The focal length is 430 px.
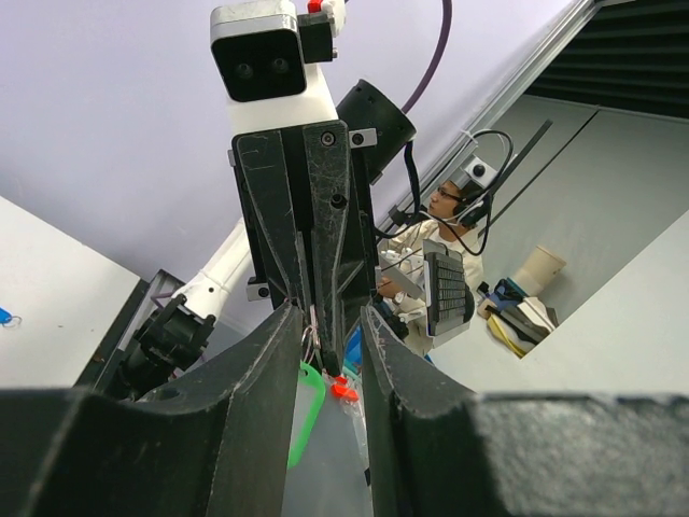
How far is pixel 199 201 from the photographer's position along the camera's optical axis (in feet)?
2.638

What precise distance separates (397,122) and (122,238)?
0.699 m

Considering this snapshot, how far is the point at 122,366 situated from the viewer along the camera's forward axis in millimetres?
567

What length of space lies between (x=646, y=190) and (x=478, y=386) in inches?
68.29

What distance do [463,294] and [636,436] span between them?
3.204ft

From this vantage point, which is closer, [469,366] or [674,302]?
[674,302]

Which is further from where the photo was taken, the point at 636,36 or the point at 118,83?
the point at 636,36

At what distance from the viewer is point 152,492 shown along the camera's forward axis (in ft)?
0.149

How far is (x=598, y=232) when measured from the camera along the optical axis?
2.893 metres

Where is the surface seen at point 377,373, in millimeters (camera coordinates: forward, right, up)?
(87, 7, -22)

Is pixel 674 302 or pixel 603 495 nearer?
pixel 603 495

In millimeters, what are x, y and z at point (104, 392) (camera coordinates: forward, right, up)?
(536, -303, -165)

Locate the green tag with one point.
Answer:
(305, 415)

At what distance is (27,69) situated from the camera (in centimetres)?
67.9

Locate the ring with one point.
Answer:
(312, 333)

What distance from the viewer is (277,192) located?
20.6cm

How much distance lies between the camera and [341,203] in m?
0.207

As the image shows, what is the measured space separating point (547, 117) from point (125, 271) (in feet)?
14.163

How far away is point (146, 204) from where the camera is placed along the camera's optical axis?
0.792m
